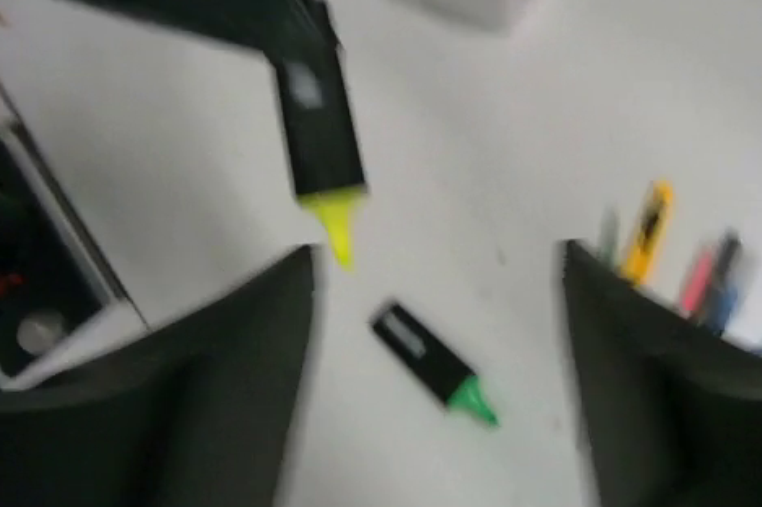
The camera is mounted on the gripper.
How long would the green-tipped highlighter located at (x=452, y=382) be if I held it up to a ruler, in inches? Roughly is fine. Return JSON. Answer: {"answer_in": 4}
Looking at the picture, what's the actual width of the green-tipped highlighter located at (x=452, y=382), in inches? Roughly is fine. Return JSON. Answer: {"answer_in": 1}
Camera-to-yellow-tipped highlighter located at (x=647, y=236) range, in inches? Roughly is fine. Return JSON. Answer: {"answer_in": 16}
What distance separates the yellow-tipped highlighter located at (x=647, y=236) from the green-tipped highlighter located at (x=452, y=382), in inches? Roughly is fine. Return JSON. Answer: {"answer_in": 6}
